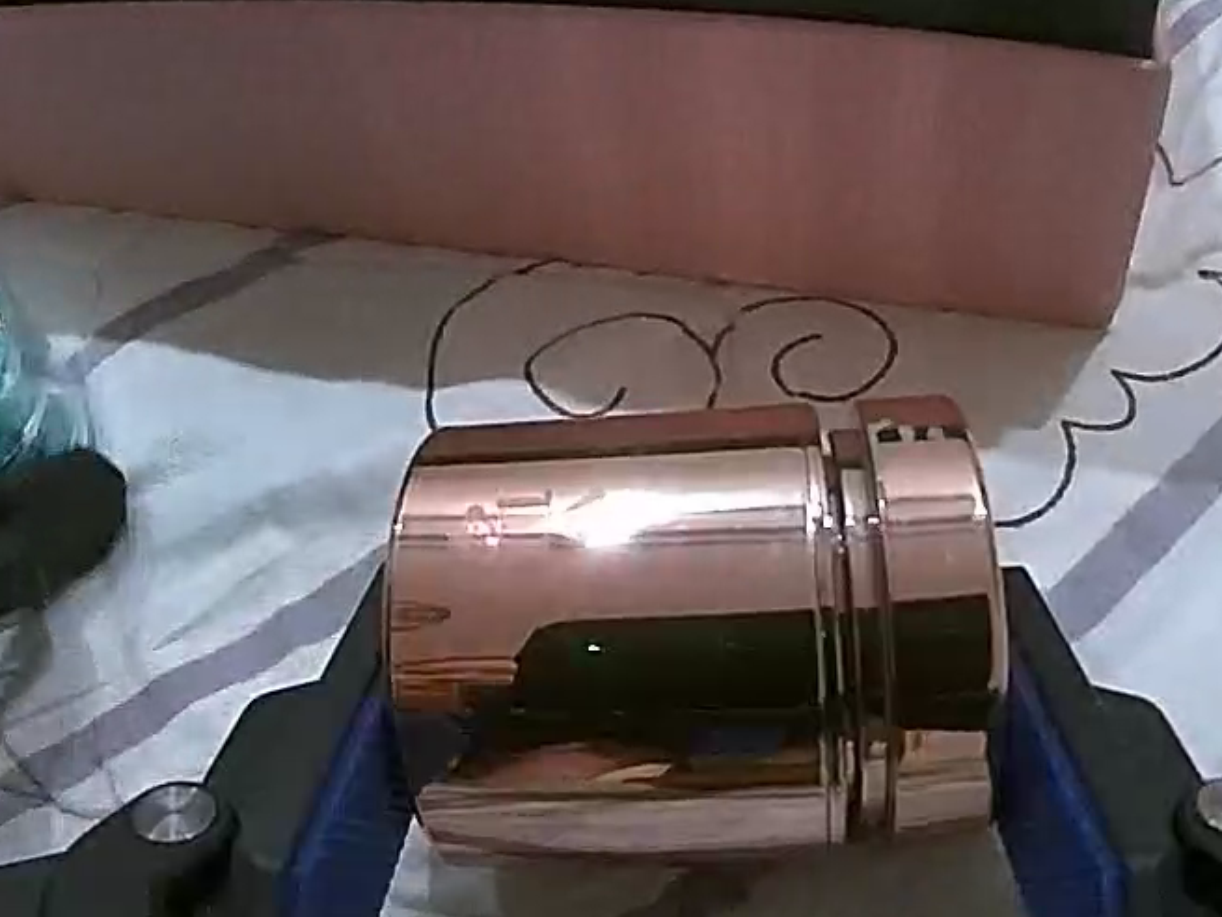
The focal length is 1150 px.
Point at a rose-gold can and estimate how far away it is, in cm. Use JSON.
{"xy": [662, 638], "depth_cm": 9.2}
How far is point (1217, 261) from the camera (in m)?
0.158
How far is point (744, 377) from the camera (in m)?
0.153
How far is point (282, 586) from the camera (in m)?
0.137
